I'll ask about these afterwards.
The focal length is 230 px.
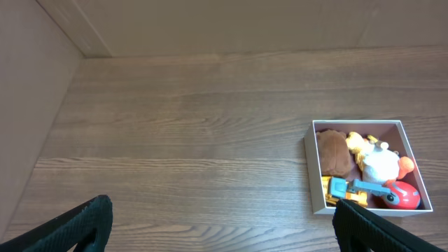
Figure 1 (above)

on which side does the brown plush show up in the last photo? right
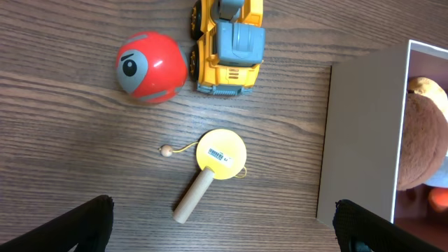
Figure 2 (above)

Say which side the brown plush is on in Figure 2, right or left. right
